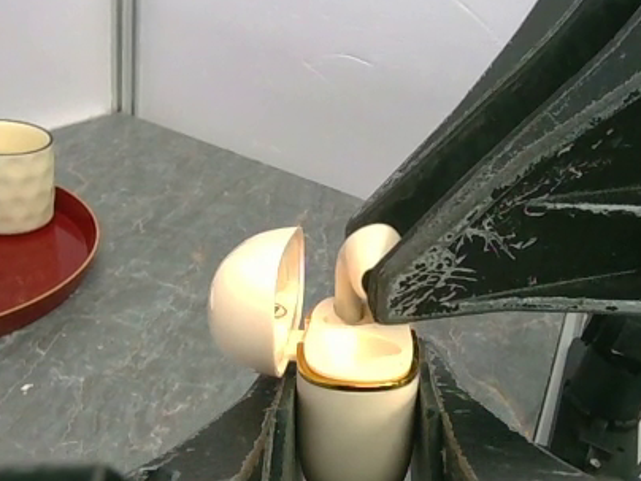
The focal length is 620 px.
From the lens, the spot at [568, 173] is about 122 mm away.
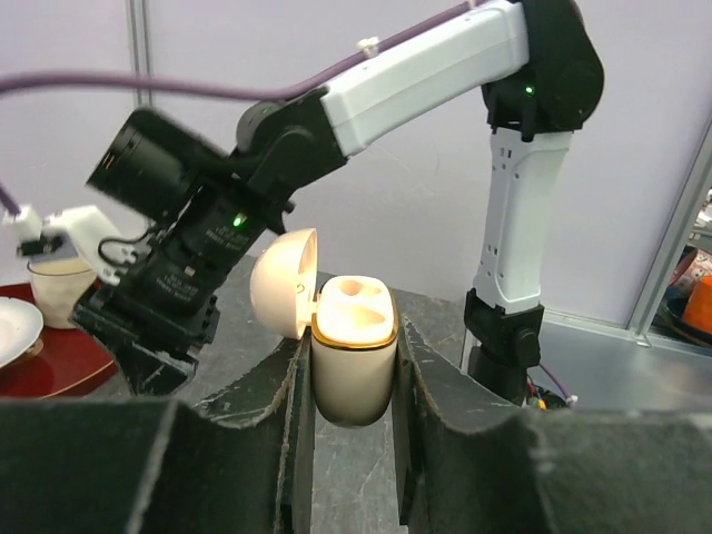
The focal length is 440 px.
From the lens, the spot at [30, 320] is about 531 mm away.
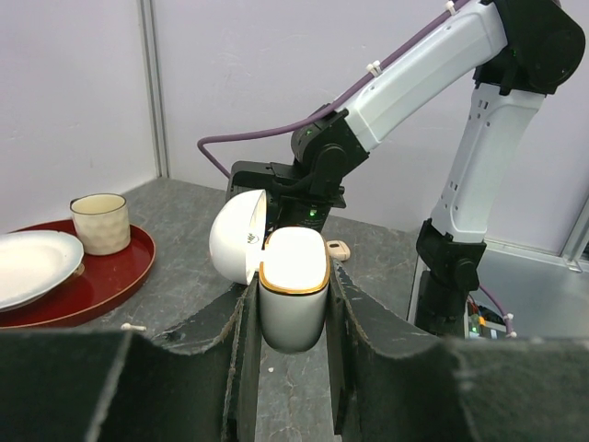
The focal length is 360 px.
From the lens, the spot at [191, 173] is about 1005 mm away.
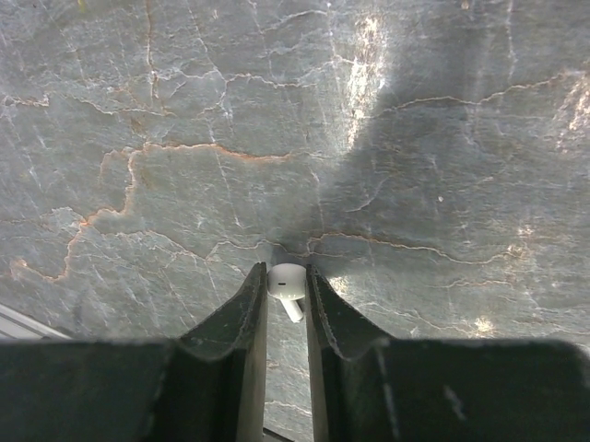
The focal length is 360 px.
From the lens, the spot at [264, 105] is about 126 mm away.
